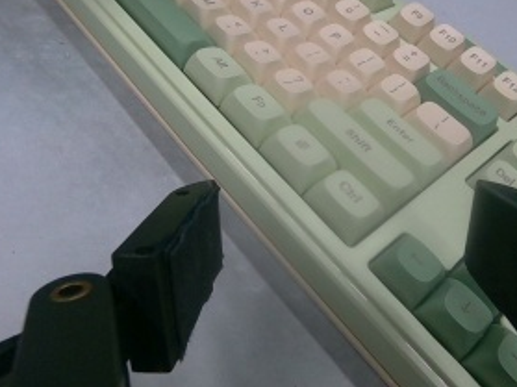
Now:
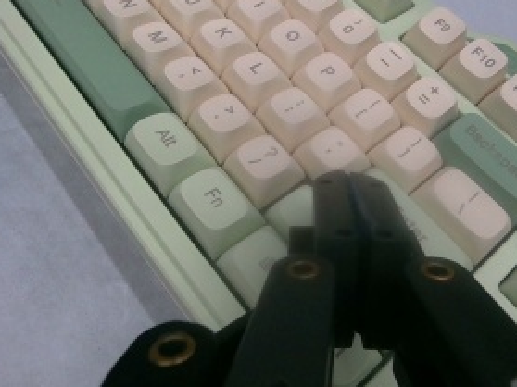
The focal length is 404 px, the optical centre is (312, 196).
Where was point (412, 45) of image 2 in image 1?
[396, 27]
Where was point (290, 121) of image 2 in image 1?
[310, 62]
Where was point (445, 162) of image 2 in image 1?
[424, 99]
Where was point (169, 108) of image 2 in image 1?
[218, 47]
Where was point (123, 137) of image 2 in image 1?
[183, 63]
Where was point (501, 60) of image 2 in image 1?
[459, 38]
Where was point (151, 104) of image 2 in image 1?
[206, 42]
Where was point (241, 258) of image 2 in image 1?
[283, 138]
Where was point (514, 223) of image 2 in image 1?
[475, 139]
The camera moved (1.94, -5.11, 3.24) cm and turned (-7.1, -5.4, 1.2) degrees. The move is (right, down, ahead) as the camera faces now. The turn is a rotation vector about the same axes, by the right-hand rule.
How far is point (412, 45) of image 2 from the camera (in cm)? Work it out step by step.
Same point in image 1: (396, 27)
Lens distortion: small
With the camera's turn undone = (396, 27) rotated by (7.1, 5.4, -1.2) degrees = (439, -43)
Disparity in y = -43 - 45 = -88 px
Pixels from centre = -43 - 196 = -239 px
Depth = (focal length * move down - pixels from centre * move ahead) / disparity = (404 * (-5.11) - (-239) * 3.24) / (-88) = (-2064.44 - (-774.36)) / (-88) = -1290.08 / (-88) = 14.7 cm
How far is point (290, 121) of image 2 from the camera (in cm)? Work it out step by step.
Same point in image 1: (310, 62)
Lens distortion: small
With the camera's turn undone = (310, 62) rotated by (7.1, 5.4, -1.2) degrees = (346, 3)
Disparity in y = 3 - 121 = -118 px
Pixels from centre = 3 - 196 = -193 px
Depth = (focal length * move down - pixels from centre * move ahead) / disparity = (404 * (-5.11) - (-193) * 3.24) / (-118) = (-2064.44 - (-625.32)) / (-118) = -1439.12 / (-118) = 12.2 cm
